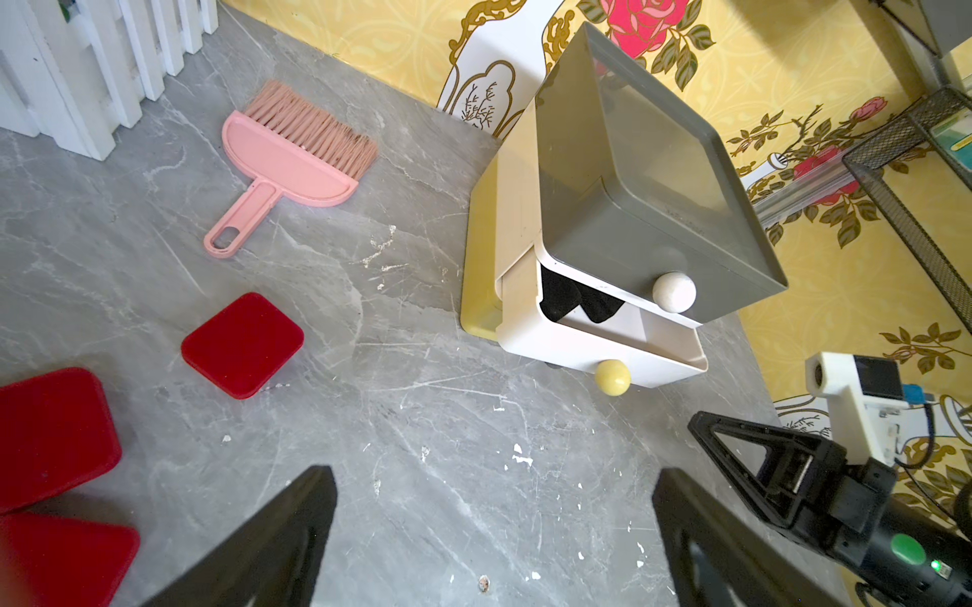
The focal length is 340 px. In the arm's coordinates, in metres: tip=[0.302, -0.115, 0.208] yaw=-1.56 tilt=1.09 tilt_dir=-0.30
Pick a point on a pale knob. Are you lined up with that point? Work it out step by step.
Pale knob: pixel (673, 292)
Going straight down, the gripper lands at: (348, 500)
Offset right in the image ≈ 0.172 m
Offset up in the image ≈ 0.125 m
Image right, in the arm's axes = (cos(yaw), sin(yaw)) = (cos(-1.56), sin(-1.56)) = (0.011, -1.000)
Image up, in the arm's axes = (-sin(yaw), cos(yaw)) = (1.000, 0.011)
Move = offset right × image right + offset up × image up = 0.172 × (0.011, -1.000) + 0.125 × (1.000, 0.011) = (0.127, -0.171) m
Target = tip + move = (0.302, -0.115) + (0.127, -0.171) = (0.429, -0.286) m
Length of the move = √(0.127² + (-0.171)²) = 0.213 m
Lined up (within 0.02 m)? 0.213 ≥ 0.02, so no
